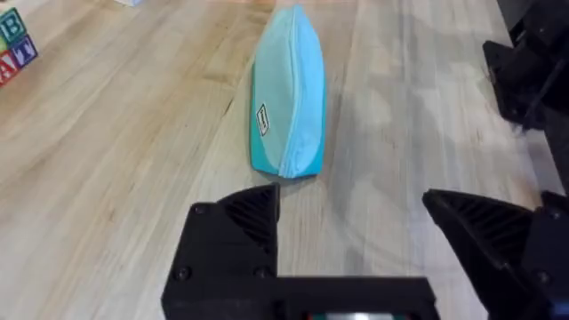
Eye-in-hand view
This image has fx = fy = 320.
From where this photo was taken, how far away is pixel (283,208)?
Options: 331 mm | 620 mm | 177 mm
331 mm
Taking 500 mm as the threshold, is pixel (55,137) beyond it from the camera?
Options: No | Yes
No
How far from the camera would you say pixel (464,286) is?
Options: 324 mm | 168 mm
324 mm
